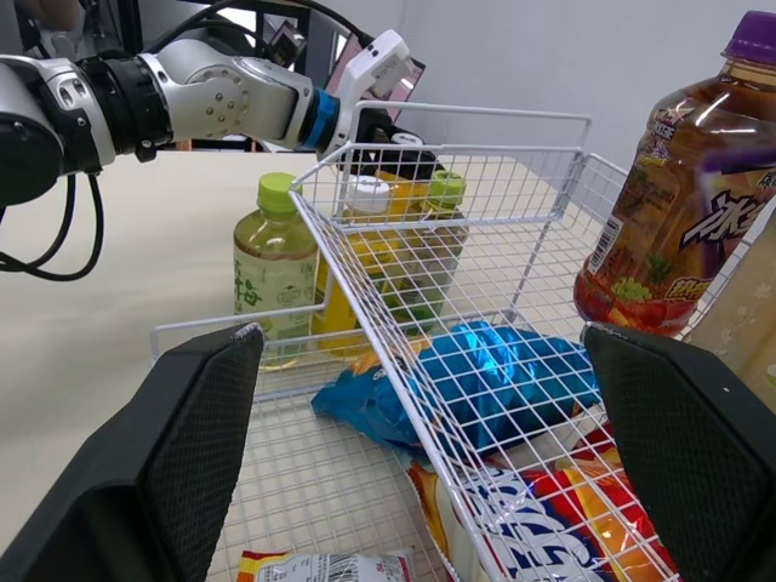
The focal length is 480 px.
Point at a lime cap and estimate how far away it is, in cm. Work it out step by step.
Position in the image: (273, 199)
Opposite edges: (277, 172), (277, 211)
Apparent span = 211 - 172 = 39 px
Physical span: about 2.5 cm
Distance from the camera = focal length * physical span / apparent span = 480 * 2.5 / 39 = 30.8 cm
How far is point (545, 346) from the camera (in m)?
0.293
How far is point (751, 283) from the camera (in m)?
0.169
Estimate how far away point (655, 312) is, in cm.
22.3
